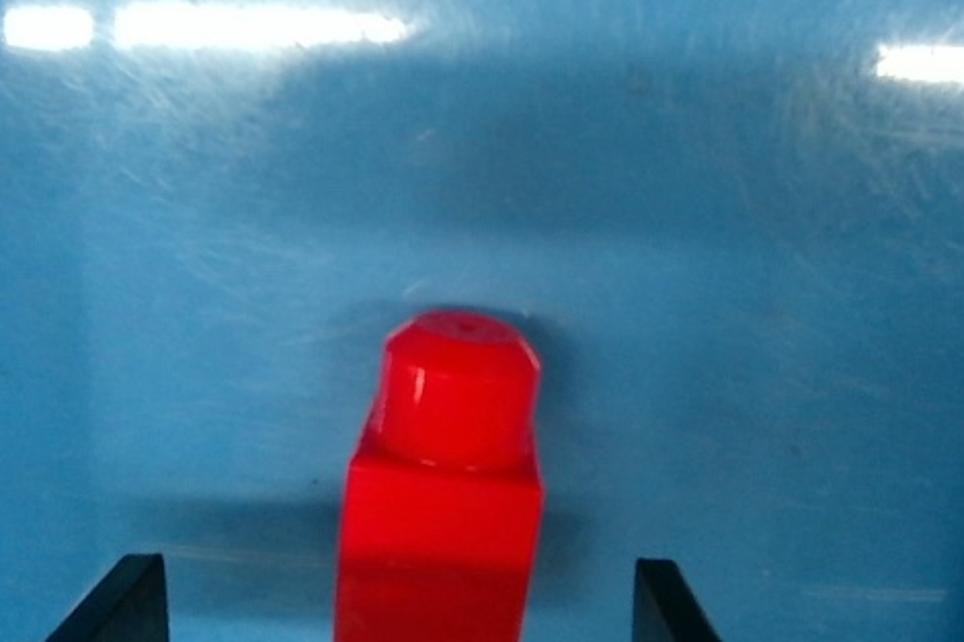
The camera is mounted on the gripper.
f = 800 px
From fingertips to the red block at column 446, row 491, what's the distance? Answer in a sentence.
The gap between the jaw tips and the red block at column 446, row 491 is about 0.055 m.
